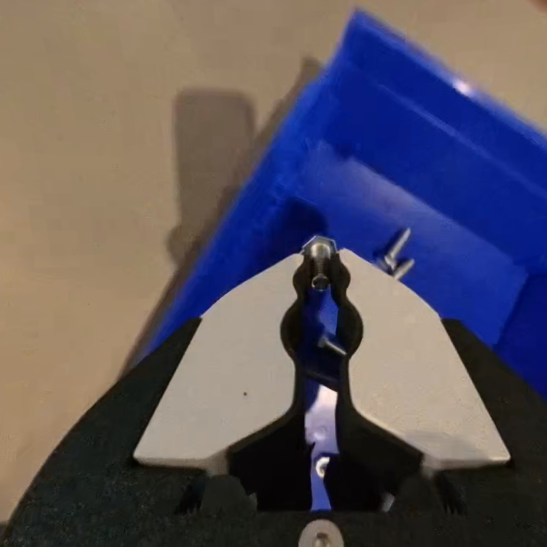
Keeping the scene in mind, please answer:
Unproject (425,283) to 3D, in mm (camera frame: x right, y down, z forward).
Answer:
(111, 7, 251)

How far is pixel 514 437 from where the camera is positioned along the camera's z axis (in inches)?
2.32

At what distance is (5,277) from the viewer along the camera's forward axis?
24.7 centimetres

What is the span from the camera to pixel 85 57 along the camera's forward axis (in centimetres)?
25.0

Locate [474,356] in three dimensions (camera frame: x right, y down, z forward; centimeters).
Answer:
(4.6, 1.8, 7.6)

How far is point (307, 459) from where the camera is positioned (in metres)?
0.244

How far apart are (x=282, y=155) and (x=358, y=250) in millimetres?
113

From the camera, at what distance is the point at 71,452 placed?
6.8cm

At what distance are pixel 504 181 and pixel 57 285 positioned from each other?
26.7 centimetres

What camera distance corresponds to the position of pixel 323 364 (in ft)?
0.813

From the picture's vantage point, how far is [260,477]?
6.9 centimetres

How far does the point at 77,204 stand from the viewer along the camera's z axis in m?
0.249

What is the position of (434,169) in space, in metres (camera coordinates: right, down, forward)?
(0.098, -0.061, 0.210)

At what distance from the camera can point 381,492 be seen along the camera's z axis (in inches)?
9.19
